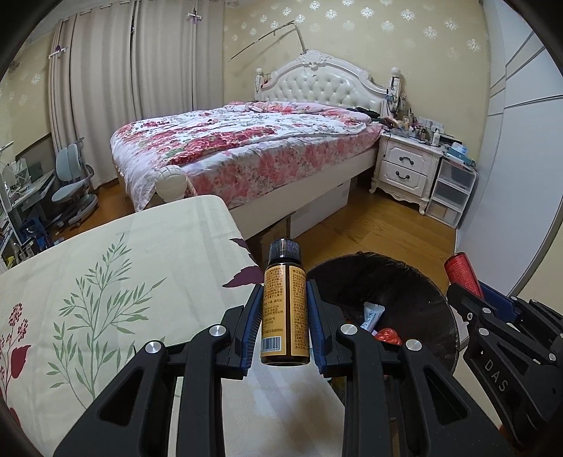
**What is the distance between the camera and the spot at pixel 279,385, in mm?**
142

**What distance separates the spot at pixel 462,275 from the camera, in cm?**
12.0

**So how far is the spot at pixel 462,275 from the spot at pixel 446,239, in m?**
1.581

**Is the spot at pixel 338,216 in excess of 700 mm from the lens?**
Yes.

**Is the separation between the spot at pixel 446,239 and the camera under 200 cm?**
Yes.

